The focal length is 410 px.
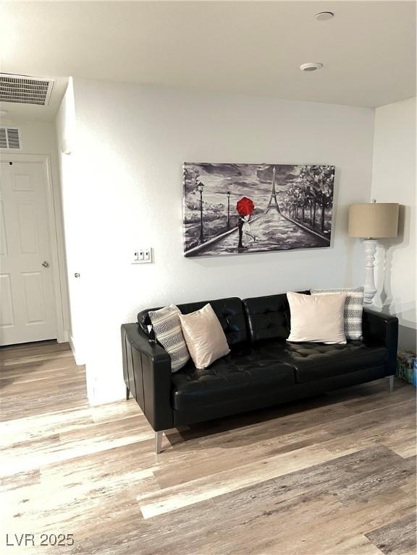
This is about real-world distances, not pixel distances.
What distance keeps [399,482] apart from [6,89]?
3931mm

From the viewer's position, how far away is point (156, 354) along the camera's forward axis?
8.53ft

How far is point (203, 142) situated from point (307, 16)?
1.49 m

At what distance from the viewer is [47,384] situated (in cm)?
372

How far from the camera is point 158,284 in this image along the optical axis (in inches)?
136

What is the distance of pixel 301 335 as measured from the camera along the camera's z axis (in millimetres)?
3473

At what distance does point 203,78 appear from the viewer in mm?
3021

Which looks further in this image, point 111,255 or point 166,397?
point 111,255

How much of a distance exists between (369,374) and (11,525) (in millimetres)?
2654

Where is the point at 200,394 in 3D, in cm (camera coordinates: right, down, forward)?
(-5, 77, 267)

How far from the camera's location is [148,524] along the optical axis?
2.08 metres

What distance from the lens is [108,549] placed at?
1931 mm

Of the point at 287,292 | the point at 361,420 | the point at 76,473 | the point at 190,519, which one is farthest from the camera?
the point at 287,292

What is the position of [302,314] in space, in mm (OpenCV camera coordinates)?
(807, 321, 3502)

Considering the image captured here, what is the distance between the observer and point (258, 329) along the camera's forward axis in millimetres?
3518

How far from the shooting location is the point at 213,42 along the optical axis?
93.4 inches

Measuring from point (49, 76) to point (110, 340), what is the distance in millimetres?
2039

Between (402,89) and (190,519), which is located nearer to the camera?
(190,519)

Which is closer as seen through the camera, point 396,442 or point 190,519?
point 190,519

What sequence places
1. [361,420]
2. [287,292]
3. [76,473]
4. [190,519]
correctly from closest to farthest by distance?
[190,519] → [76,473] → [361,420] → [287,292]

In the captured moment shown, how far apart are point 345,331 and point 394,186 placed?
1.60m

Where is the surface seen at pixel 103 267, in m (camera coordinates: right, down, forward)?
(-0.84, -0.08, 3.23)

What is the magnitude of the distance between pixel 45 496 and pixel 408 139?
160 inches
